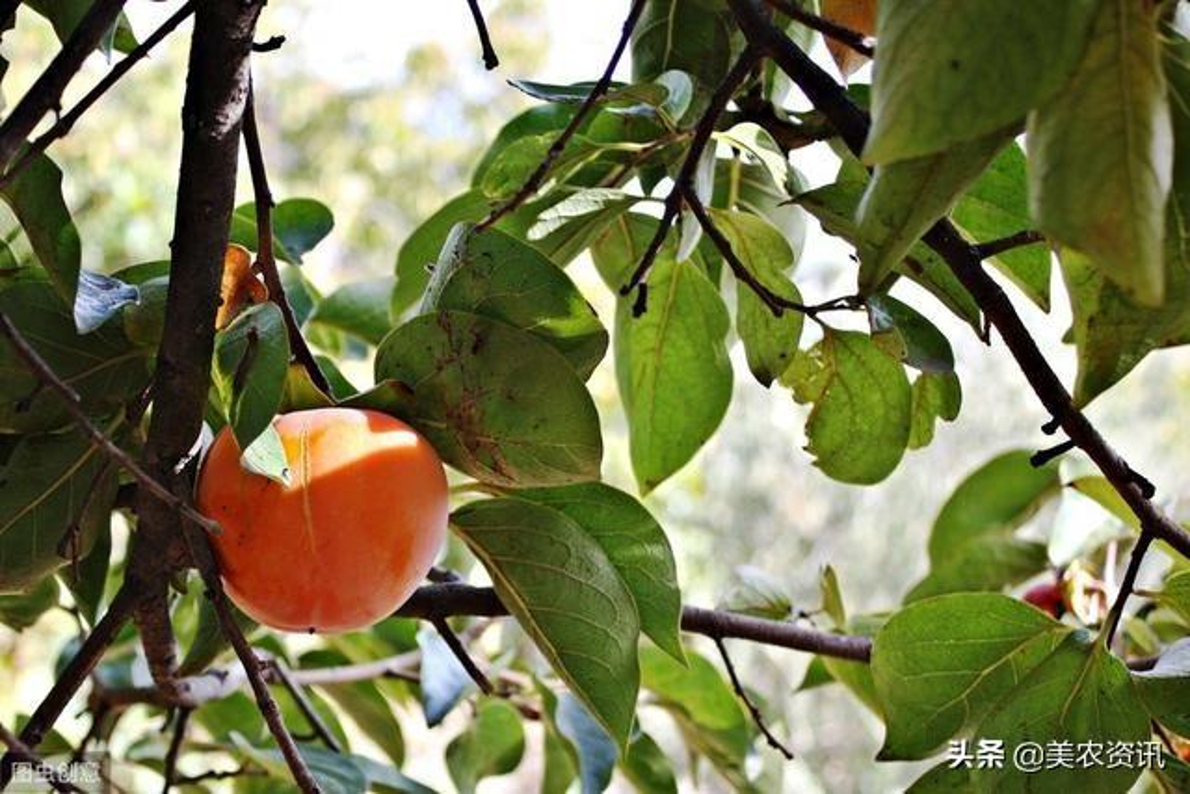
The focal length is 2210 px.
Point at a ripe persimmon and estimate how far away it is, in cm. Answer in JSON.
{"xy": [328, 519], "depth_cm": 62.4}
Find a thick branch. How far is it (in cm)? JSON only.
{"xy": [690, 621], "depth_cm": 79.8}
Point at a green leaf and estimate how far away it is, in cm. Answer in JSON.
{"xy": [562, 599], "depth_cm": 68.3}
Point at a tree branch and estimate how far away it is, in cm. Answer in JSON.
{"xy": [266, 244], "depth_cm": 66.1}
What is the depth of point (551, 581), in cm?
68.5
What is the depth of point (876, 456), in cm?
79.1
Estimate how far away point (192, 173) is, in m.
0.605
